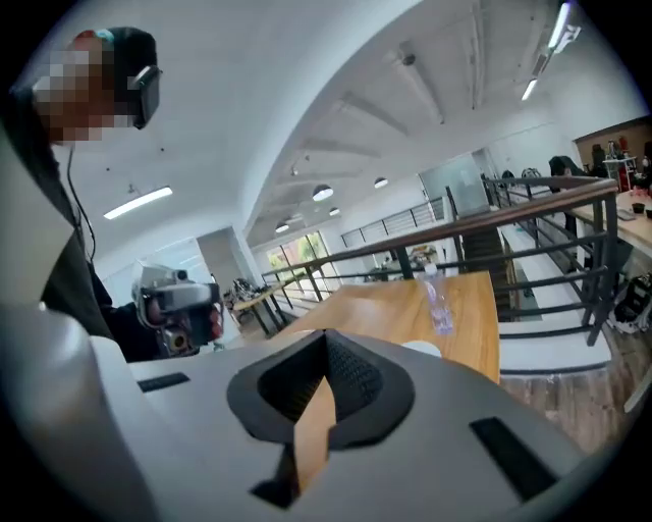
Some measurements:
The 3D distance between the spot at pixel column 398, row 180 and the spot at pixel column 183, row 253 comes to 6.93 m.
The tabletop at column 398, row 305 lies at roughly 0.63 m from the camera.
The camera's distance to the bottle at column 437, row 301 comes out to 0.37 m.
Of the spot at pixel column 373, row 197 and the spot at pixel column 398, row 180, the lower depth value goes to the spot at pixel column 398, row 180.
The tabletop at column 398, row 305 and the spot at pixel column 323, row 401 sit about 0.48 m from each other.
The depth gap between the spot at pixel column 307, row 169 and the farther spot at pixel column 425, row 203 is 0.64 m.
